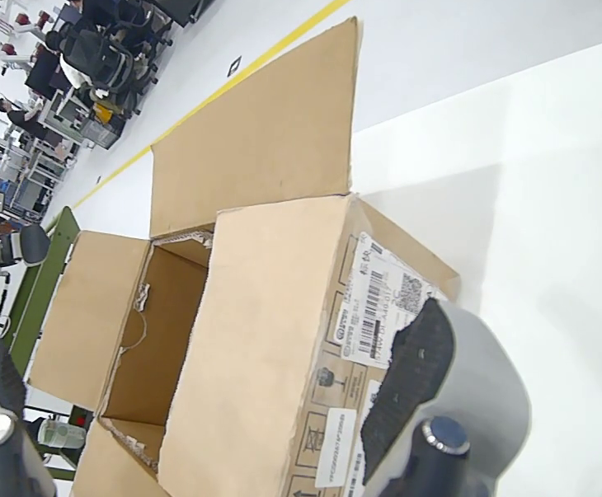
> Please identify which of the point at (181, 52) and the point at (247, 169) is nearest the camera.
The point at (247, 169) is nearer the lens.
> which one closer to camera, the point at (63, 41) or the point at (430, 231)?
The point at (430, 231).
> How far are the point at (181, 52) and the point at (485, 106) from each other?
About 157.5 in, straight-line.
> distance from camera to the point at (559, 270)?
Maybe 12.6 in.
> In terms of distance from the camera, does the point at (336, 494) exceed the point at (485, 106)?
no
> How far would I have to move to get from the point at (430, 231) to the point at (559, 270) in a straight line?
Around 4.6 in, point to point.
